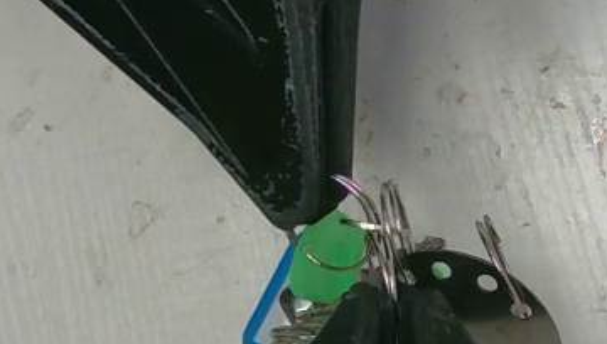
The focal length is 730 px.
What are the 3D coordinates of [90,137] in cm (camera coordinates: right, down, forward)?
(-7.2, -1.2, 26.7)

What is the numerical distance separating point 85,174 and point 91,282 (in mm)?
37

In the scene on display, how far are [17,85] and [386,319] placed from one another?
0.650ft

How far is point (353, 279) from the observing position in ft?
0.511

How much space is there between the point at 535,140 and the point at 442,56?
0.040 m

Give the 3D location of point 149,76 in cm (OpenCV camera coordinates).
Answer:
(-3.0, -1.9, 15.2)

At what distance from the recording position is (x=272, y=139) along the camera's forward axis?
0.479ft

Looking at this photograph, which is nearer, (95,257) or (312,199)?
(312,199)

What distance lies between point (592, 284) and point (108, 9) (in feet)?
0.495

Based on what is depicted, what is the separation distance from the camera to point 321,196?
149 millimetres

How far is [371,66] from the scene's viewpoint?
0.785 ft

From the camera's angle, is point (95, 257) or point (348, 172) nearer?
point (348, 172)

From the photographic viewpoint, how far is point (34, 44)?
279mm

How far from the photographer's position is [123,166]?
261mm

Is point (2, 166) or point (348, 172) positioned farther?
point (2, 166)

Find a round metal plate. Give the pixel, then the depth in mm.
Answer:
[493, 312], 140 mm

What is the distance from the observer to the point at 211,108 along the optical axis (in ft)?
0.497

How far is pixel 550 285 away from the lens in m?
0.212
